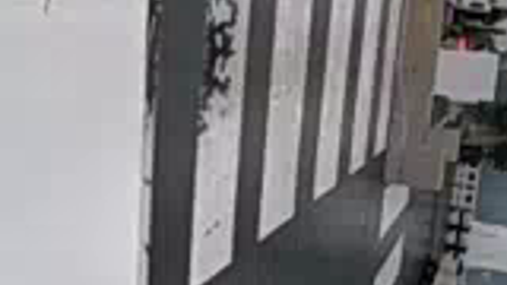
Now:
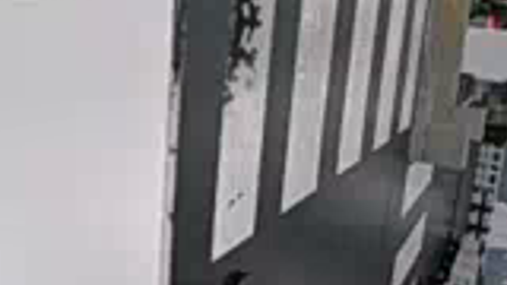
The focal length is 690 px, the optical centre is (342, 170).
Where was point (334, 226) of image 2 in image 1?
[311, 251]
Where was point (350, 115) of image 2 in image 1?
[325, 140]
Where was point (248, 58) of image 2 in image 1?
[222, 87]
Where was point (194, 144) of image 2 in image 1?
[169, 173]
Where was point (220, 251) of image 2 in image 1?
[197, 281]
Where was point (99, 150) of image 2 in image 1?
[72, 198]
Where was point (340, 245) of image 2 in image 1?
[319, 270]
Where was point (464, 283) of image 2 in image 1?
out of view
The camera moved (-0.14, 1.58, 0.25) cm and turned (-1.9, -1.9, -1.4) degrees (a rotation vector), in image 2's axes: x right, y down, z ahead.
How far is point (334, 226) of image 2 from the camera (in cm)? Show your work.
In image 1: (311, 251)
Lens distortion: small
Corrected for the turn = (311, 251) rotated by (1.9, 1.9, 1.4) degrees = (332, 227)
Parallax in x = 332 − 334 = -2 px, too small to triangulate
Depth ≈ 443.3 cm
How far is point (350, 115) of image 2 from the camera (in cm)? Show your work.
In image 1: (325, 140)
Lens distortion: small
Corrected for the turn = (325, 140) rotated by (1.9, 1.9, 1.4) degrees = (349, 117)
Parallax in y = 117 − 115 = 2 px, too small to triangulate
Depth ≈ 432.5 cm
